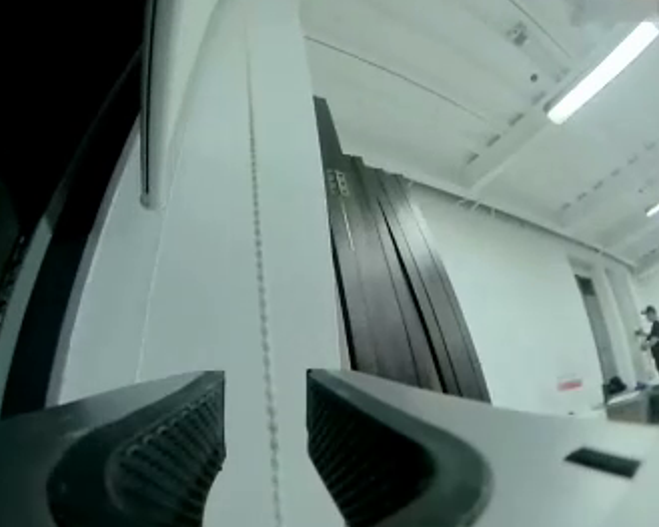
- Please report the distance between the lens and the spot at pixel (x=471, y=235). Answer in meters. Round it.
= 2.61
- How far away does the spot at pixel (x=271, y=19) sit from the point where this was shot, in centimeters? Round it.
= 57
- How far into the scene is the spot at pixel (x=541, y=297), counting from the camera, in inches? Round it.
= 111
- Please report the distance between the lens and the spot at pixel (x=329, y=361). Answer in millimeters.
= 302
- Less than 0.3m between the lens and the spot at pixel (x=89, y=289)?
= yes
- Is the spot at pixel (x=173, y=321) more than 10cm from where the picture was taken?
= yes
